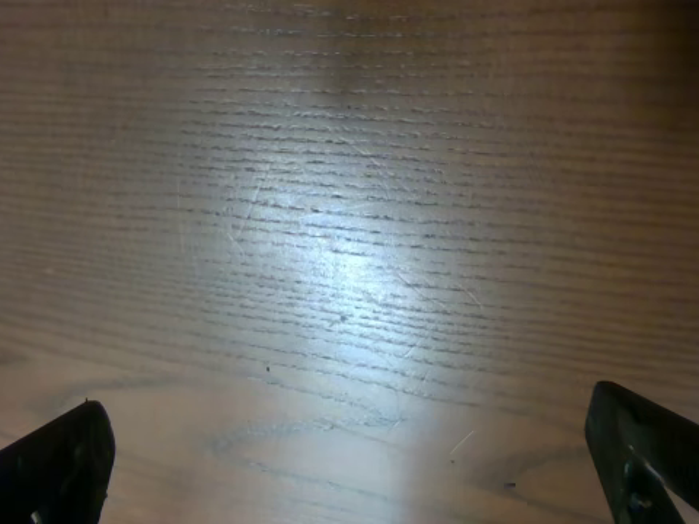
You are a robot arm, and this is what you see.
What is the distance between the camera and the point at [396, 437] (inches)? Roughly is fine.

9

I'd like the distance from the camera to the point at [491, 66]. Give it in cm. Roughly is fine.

13

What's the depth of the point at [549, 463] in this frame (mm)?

212

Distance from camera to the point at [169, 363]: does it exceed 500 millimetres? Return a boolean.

False

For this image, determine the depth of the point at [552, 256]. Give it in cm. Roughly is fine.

16

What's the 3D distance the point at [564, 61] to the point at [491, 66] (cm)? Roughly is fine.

2

